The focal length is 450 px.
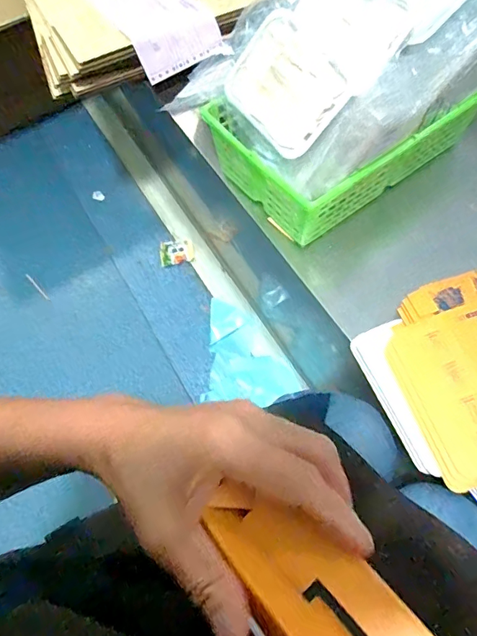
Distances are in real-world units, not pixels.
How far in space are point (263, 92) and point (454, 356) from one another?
0.365 metres

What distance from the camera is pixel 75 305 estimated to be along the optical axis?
3.460 ft

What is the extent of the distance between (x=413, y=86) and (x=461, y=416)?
340 millimetres

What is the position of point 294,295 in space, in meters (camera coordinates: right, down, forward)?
(0.120, -0.050, 0.963)

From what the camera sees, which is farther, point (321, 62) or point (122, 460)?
point (321, 62)

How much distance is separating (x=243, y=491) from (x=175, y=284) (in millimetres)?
851

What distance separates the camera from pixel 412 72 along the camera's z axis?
1.514 feet

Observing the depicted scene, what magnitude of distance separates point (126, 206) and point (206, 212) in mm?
215

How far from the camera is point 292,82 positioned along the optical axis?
49.1 centimetres

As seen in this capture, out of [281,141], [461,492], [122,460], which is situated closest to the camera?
[122,460]

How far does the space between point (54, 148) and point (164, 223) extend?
350 millimetres

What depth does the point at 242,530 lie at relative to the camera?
0.214 m

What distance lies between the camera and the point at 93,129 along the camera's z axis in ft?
3.725

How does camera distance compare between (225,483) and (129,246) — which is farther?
(129,246)

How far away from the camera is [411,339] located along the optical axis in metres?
0.476

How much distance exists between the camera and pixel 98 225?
1119 millimetres

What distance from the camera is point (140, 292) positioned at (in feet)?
3.445

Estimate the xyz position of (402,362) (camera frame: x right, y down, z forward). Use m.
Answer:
(0.173, 0.047, 0.473)

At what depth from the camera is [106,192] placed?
113.3 cm

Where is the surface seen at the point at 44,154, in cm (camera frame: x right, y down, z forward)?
(-49.2, -41.6, 113.0)

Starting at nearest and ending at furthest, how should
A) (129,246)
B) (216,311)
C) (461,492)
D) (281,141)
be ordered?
(461,492) → (281,141) → (216,311) → (129,246)

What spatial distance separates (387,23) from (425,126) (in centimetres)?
12.3

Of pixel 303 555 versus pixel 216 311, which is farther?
pixel 216 311
